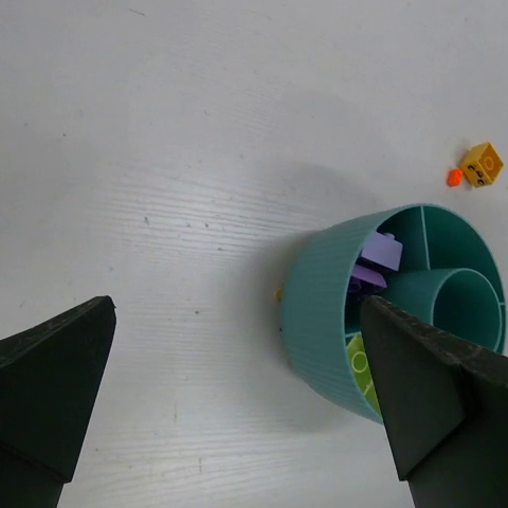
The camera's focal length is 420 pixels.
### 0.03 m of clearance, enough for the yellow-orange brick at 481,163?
No

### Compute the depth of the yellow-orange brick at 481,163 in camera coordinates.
41.5 cm

